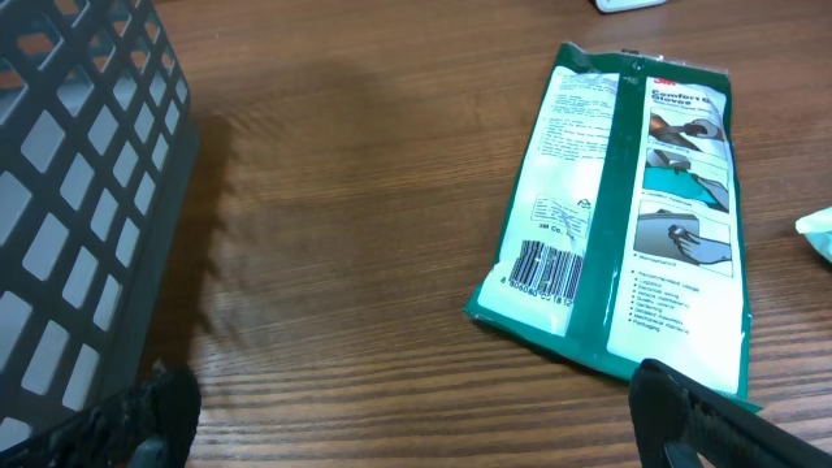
Query: How far does the large green packet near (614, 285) sit to either side of the jaws (cm)? No need to be exact. Number only. Count left as positive.
Result: -11
Query: How far is the large green packet in front of your fingers, counting only the gripper's forward direction (cm)? No need to be exact. Number only.
Result: 12
